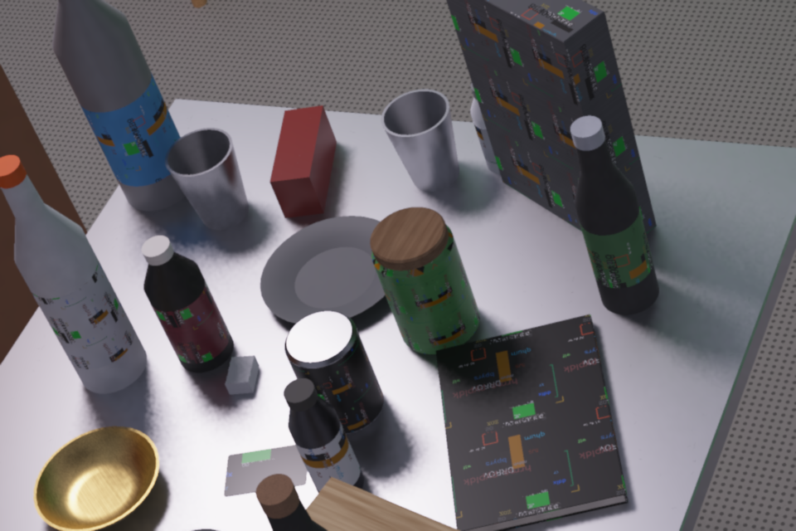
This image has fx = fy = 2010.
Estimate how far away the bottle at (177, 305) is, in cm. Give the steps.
True size ≈ 6.1 cm
Opposite edges: (156, 316), (209, 290)
Size in pixels = √((209 - 156)² + (316 - 290)²) = 59 px
Distance = focal length × true size / size in pixels = 2010 × 6.1 / 59 = 207.8 cm
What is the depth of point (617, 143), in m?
2.011
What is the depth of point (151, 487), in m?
2.000
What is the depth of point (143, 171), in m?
2.302
